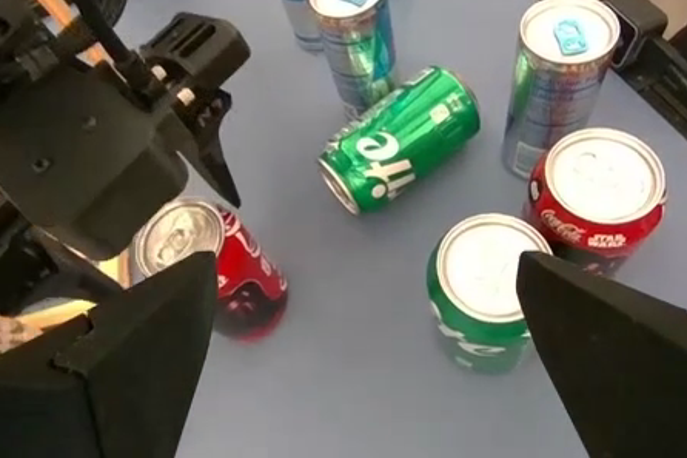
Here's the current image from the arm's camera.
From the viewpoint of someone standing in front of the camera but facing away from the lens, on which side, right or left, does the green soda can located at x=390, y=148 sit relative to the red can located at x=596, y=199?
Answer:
left
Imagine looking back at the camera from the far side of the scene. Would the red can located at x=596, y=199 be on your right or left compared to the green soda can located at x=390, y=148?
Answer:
left
